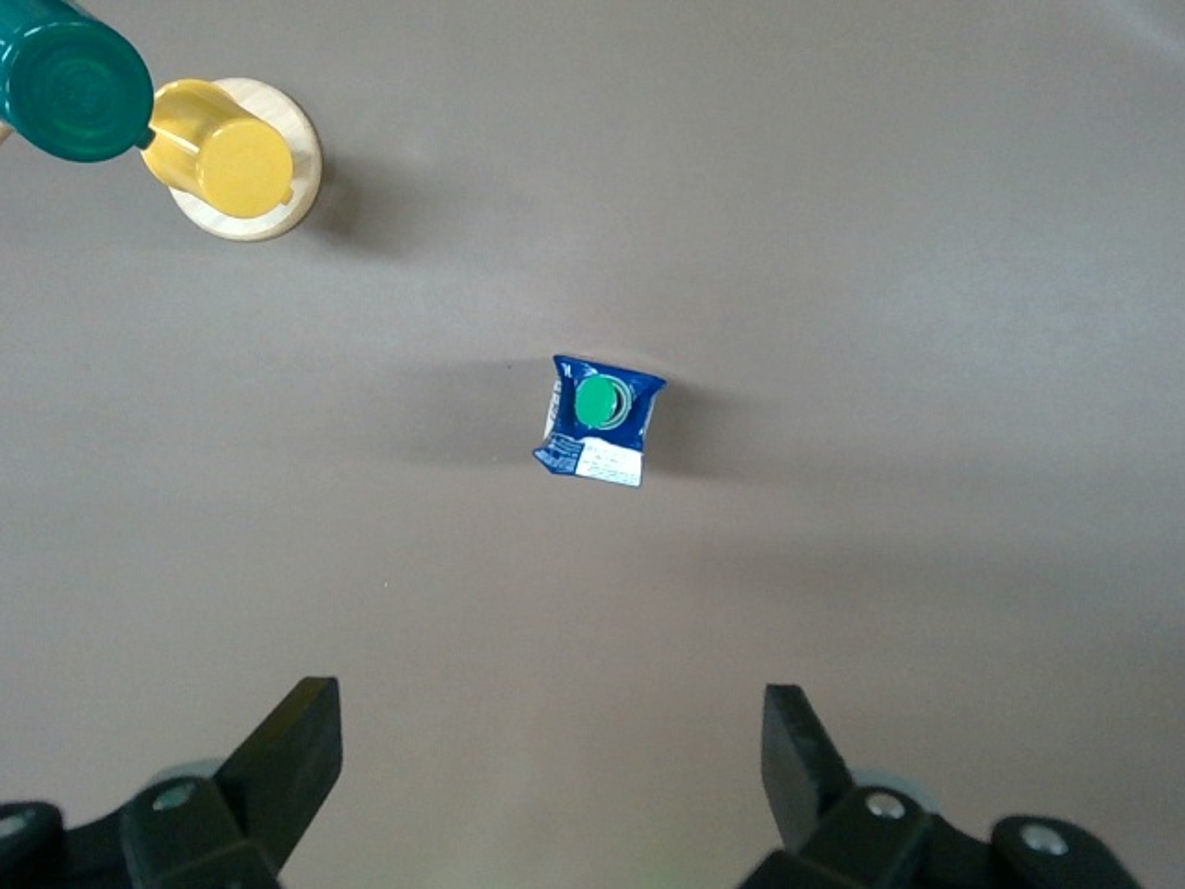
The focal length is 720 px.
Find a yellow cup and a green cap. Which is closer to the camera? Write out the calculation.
Yellow cup: pixel (212, 149), depth ≈ 44.8 cm
Green cap: pixel (80, 84), depth ≈ 33.6 cm
Comparison: 33.6 < 44.8
Answer: green cap
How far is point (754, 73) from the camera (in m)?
0.590
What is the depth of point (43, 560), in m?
0.656
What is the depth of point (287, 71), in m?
0.597
